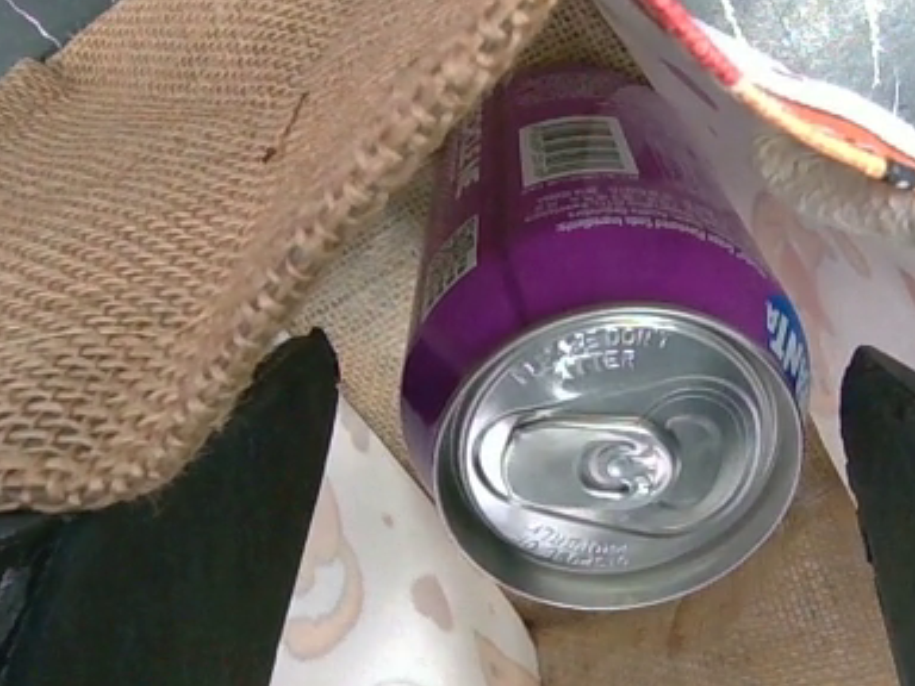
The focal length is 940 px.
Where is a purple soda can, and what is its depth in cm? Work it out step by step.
Pixel: (606, 370)
Edges: (416, 319), (807, 363)
Apparent span = √((807 − 416)² + (363 − 319)²) = 393 px
Actual span ≈ 5.7 cm
Depth = focal length × actual span ÷ apparent span = 940 × 5.7 ÷ 393 = 13.6 cm
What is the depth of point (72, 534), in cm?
7.7
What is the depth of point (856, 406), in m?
0.14
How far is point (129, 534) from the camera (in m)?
0.09
